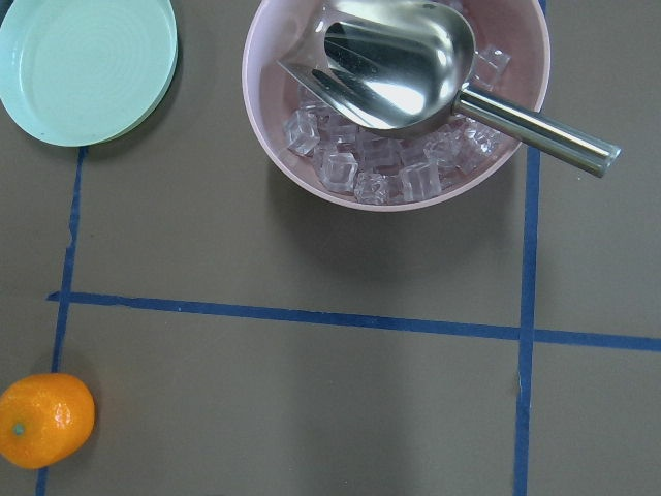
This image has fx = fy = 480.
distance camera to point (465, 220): 39 centimetres
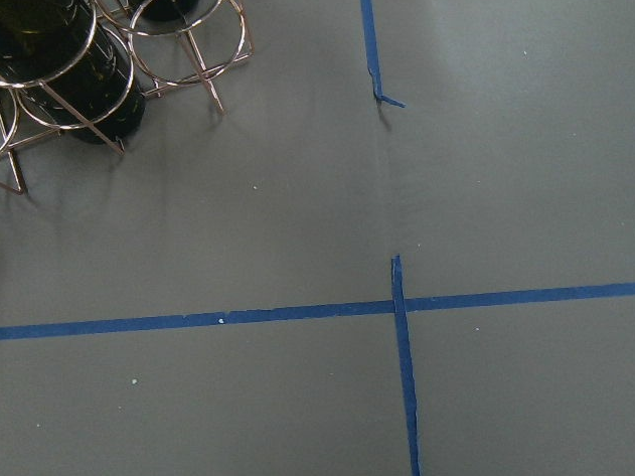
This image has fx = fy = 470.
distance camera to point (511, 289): 36 centimetres
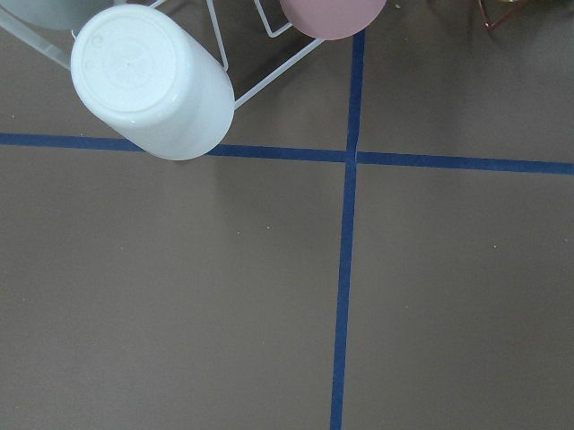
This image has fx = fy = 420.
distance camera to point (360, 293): 35 centimetres
